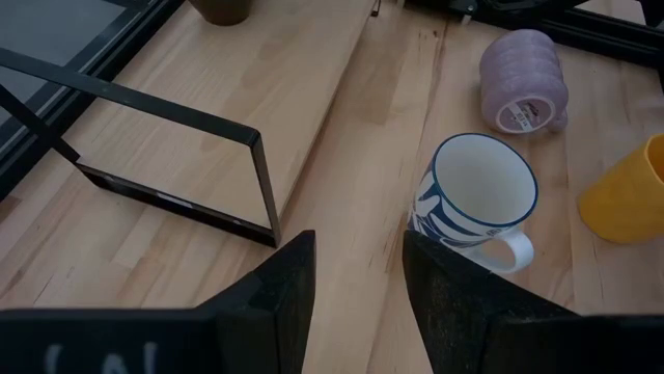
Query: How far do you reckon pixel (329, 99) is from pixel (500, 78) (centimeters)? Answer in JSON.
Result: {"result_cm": 20.2}
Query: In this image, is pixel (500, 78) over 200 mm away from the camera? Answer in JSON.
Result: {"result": true}
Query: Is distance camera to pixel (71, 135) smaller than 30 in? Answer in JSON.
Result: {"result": true}
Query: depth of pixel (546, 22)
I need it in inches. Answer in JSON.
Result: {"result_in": 20.9}
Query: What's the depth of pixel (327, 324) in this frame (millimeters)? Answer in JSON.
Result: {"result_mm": 303}
